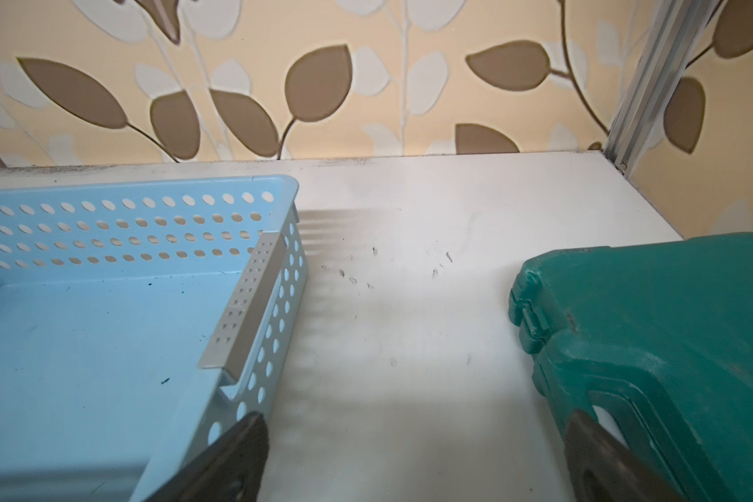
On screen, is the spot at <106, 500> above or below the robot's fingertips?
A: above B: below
B
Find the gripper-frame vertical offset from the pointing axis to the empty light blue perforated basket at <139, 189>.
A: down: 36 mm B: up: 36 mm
B
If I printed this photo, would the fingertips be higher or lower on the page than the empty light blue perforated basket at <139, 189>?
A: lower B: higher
A
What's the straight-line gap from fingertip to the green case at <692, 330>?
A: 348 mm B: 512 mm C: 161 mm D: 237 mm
C
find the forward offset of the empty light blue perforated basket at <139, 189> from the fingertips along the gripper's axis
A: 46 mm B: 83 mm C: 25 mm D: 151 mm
D
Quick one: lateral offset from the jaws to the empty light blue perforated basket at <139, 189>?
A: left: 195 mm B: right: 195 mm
A
